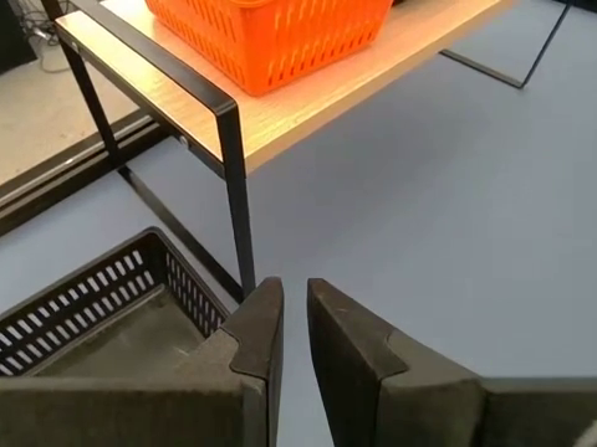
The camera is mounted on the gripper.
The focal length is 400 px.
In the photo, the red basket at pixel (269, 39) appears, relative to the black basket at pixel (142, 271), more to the right.
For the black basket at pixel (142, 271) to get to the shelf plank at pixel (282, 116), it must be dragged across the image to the right.
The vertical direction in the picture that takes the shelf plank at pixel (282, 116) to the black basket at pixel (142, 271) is down.
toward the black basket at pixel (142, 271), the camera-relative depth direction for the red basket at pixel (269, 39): farther
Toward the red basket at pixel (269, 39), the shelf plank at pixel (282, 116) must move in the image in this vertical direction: up.
